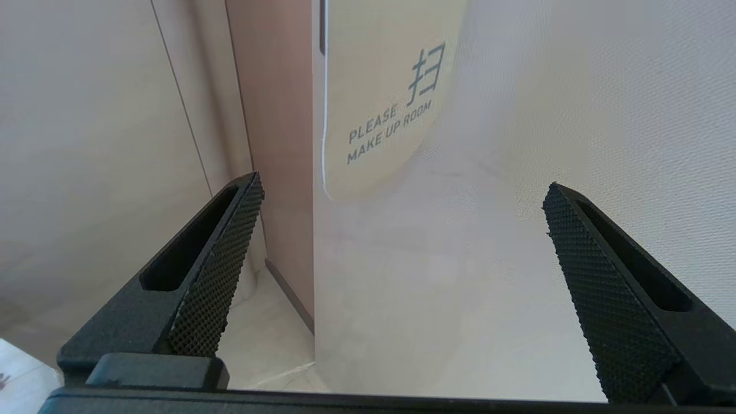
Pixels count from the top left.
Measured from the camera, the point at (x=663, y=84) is 143mm away.
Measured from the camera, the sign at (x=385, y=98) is 163mm away.
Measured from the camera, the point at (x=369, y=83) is 147mm away.
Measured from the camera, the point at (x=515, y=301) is 269mm away.
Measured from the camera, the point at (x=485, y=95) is 208mm away.
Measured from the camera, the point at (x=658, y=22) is 136mm away.
